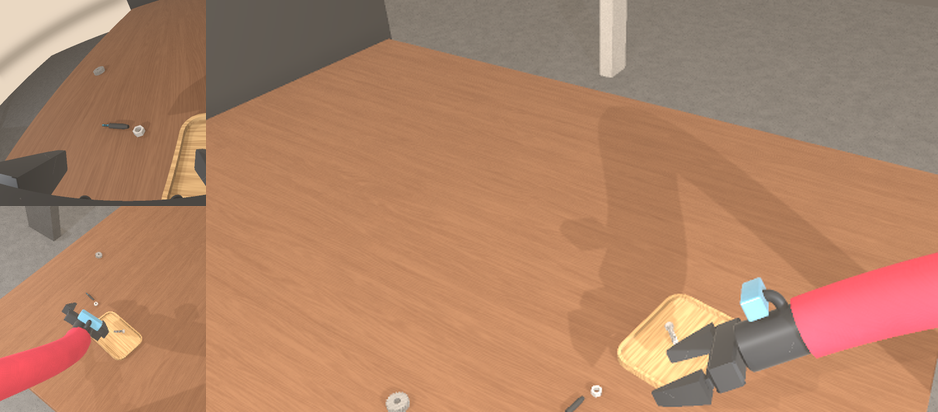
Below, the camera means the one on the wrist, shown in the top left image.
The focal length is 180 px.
> Give me the range from the camera to the nut at [138, 129]. Use a full sentence.
Seen from the camera, the nut at [138, 129] lies at a depth of 22.5cm.
> Which is at a greater distance from the camera, point [53, 128] or the plug at [116, 125]? Use a full sentence.
Between point [53, 128] and the plug at [116, 125], the greater distance from the camera belongs to point [53, 128].
> depth of point [157, 139]
Tell me briefly.
The distance between the lens and point [157, 139] is 20.0cm.
> the gear at [99, 71] vs point [191, 69], which is further away
Use a full sentence.
Checking the gear at [99, 71] against point [191, 69], the farther from the camera turns out to be the gear at [99, 71].
